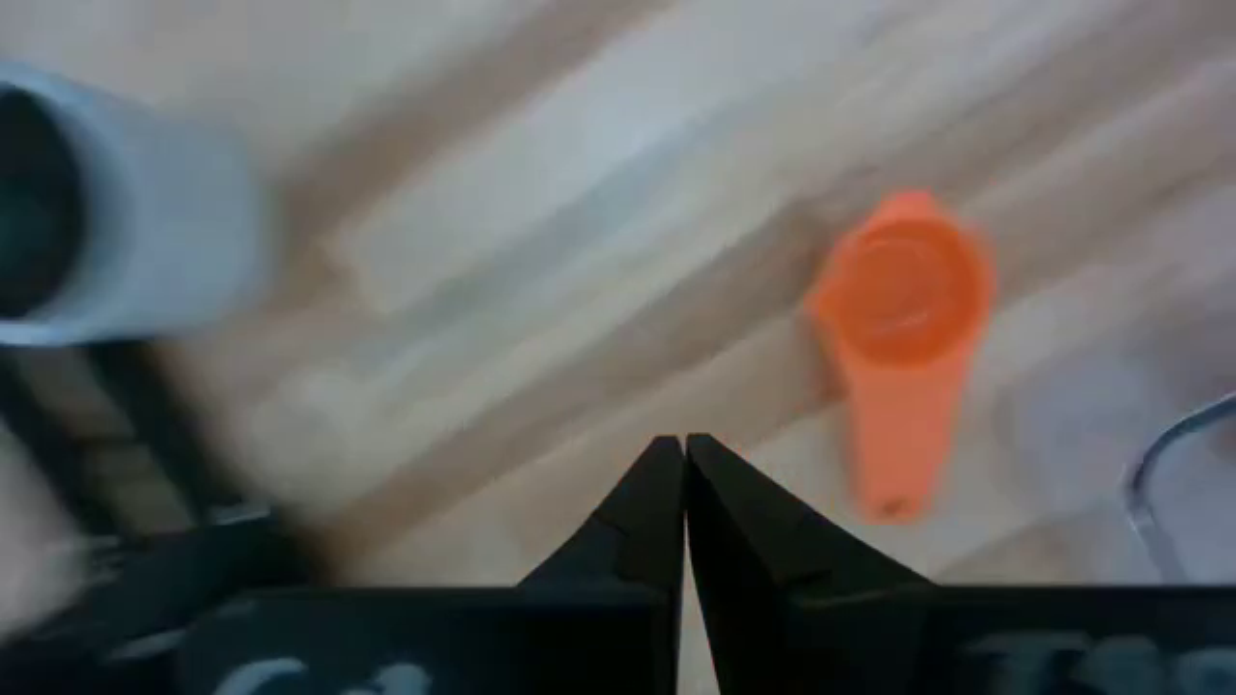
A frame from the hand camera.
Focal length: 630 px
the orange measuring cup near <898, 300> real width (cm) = 6.0
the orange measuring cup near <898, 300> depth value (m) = 0.238
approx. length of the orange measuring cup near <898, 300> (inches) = 4.5
